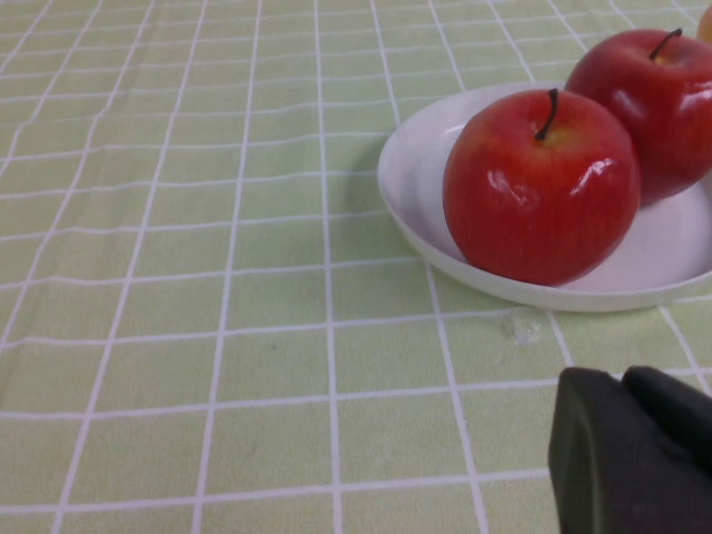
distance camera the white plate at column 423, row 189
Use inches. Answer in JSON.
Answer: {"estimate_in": 14.4}
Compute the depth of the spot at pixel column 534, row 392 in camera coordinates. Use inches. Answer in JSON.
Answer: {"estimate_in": 10.5}
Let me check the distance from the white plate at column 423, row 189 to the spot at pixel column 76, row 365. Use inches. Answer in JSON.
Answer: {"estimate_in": 7.7}
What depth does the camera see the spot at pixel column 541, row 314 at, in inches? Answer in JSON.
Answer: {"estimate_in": 11.6}
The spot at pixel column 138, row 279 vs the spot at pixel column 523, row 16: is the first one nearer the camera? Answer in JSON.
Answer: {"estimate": true}
